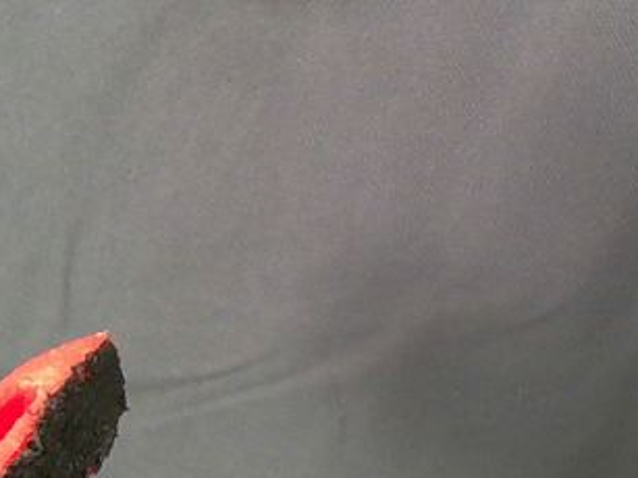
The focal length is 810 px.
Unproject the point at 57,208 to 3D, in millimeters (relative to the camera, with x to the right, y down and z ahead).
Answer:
(-64, -8, 210)

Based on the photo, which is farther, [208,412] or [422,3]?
[208,412]

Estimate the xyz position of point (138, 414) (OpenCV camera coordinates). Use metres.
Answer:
(-0.046, 0.046, 0.223)

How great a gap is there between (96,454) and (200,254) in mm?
112

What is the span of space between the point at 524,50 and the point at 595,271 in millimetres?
56

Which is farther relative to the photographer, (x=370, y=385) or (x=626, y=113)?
(x=370, y=385)

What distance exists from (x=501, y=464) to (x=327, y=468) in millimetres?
46

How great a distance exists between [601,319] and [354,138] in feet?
0.25

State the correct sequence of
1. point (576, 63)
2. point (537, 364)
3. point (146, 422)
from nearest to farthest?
point (576, 63) < point (537, 364) < point (146, 422)

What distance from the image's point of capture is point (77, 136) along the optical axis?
203 millimetres

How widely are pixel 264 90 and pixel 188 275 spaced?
0.168 feet

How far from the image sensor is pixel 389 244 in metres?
0.20

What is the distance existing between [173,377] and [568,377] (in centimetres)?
10.1

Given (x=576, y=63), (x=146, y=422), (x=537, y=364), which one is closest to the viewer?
(x=576, y=63)

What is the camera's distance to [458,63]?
0.18 meters

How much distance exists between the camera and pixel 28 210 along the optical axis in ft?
0.69

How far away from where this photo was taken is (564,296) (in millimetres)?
193

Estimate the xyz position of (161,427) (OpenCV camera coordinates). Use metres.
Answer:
(-0.040, 0.049, 0.223)

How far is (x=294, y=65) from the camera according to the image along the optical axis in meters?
0.19

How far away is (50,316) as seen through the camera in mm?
219

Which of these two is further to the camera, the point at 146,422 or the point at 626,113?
the point at 146,422

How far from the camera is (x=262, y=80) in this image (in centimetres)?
19.1

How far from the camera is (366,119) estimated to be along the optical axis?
189 millimetres
